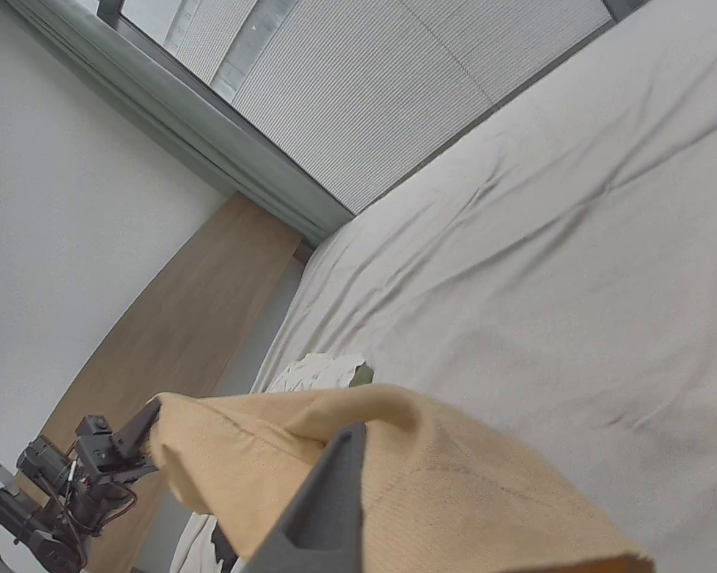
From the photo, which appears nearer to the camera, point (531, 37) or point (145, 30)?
point (531, 37)

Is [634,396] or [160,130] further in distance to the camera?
[160,130]

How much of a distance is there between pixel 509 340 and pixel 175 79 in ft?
4.942

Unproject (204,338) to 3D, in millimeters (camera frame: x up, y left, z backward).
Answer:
(-184, 532, -1038)

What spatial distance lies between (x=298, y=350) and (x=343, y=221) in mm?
706

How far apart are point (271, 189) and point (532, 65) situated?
1.148 meters

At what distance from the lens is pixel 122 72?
1002 mm

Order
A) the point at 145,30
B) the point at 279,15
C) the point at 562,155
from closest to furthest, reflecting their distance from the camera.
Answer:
1. the point at 562,155
2. the point at 279,15
3. the point at 145,30

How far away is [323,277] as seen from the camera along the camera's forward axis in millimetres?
1143

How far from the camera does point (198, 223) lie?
1.292 metres

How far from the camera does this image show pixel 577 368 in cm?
28.9

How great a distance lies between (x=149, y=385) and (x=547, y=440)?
3.387 feet

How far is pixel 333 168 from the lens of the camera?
1348mm

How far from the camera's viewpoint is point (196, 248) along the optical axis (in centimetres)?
116.2

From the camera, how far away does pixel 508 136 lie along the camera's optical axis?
719 millimetres

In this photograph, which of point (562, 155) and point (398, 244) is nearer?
point (562, 155)

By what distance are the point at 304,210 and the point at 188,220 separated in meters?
0.516

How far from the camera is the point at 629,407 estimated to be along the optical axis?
22.3cm

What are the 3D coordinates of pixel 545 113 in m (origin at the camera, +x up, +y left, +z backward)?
(0.420, -0.460, -0.638)

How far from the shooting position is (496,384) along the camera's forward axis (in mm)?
363

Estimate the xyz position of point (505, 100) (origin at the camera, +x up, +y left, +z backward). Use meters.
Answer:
(0.664, -0.531, -0.963)

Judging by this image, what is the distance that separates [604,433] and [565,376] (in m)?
0.076

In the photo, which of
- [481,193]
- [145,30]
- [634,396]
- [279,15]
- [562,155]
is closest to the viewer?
[634,396]
